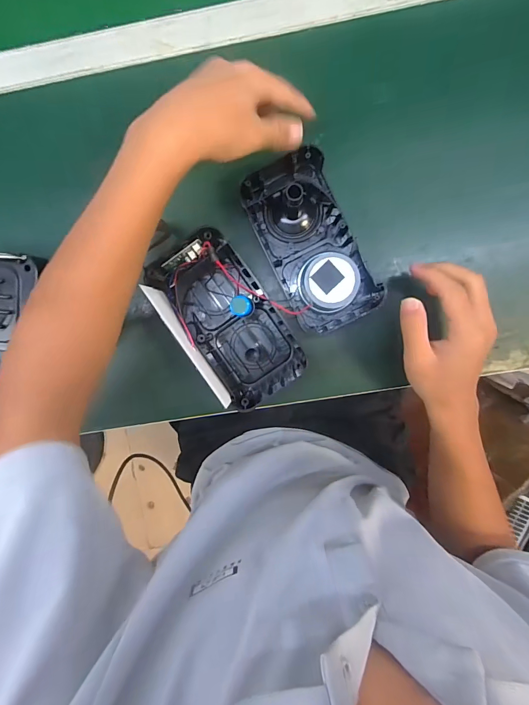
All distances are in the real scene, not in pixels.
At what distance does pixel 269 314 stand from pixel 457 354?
0.19 metres

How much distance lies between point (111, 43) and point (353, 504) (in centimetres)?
53.1

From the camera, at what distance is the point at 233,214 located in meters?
0.40

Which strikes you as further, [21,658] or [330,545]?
[330,545]

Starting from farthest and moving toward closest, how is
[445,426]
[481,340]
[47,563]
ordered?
[445,426]
[481,340]
[47,563]

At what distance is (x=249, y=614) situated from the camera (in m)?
0.21

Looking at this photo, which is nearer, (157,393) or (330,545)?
(330,545)

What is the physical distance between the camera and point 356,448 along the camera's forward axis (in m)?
0.59

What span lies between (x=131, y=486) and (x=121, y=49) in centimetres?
115.8

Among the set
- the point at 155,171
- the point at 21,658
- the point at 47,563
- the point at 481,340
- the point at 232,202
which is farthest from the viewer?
the point at 232,202

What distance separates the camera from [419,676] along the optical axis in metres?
0.18

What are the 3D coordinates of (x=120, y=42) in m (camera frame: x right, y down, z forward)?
(-0.155, -0.333, 0.385)

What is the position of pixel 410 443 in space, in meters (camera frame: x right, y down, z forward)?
(0.230, 0.144, 0.563)

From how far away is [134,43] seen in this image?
386 mm

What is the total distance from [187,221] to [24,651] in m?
0.37

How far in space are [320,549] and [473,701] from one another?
4.27 inches

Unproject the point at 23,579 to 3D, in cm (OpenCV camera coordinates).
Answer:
(-12.5, 11.8, 18.6)

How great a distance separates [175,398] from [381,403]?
327mm

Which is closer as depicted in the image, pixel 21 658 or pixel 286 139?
pixel 21 658

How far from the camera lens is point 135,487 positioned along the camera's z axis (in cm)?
120.2

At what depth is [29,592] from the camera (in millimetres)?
183

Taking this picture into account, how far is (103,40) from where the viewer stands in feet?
1.26

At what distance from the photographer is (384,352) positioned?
0.40 meters
